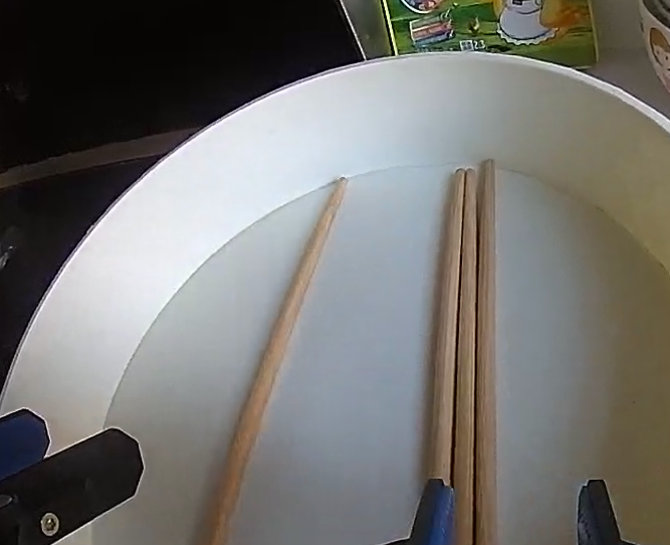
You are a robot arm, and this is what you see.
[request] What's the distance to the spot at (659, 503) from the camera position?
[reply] The spot at (659, 503) sits about 15.7 centimetres away.
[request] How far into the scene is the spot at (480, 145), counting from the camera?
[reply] I'd say 26.6 centimetres.
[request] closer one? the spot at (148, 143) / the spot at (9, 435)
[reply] That's the spot at (9, 435).
